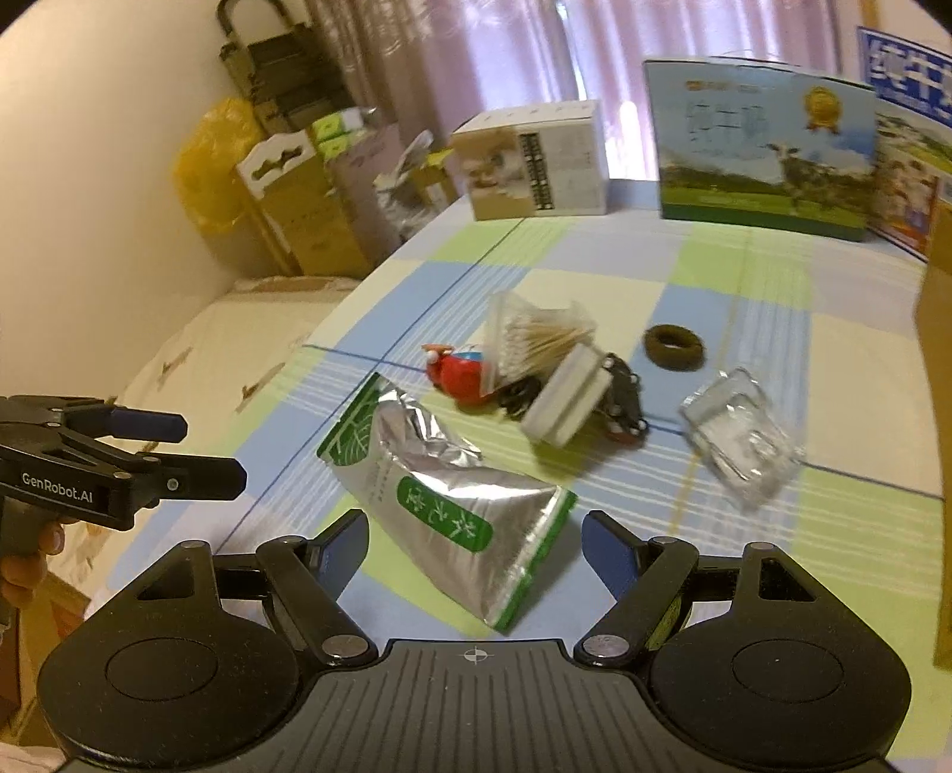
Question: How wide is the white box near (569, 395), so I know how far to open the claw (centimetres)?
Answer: 3.2 centimetres, roughly.

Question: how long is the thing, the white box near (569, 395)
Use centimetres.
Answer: Roughly 6.6 centimetres.

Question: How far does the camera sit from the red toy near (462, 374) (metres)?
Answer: Close to 0.319 metres.

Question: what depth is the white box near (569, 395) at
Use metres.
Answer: That's 0.247 metres.

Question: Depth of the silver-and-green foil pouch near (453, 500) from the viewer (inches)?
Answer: Approximately 9.4 inches.

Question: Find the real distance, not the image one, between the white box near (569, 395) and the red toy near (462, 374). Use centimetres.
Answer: ~9.6 centimetres

